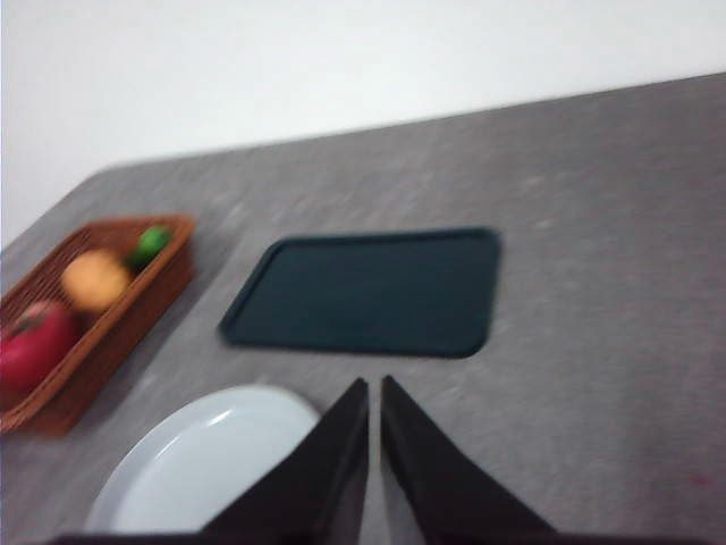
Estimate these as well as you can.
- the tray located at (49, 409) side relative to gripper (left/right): left
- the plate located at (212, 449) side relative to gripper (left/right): left
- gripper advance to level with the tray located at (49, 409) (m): 0.269
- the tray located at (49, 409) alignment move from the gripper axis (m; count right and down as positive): (-0.281, 0.201)
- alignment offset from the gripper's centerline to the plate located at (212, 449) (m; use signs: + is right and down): (-0.126, 0.206)
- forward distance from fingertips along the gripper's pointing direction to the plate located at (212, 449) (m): 0.224
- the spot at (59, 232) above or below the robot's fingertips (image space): above
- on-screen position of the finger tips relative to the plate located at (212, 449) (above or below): above
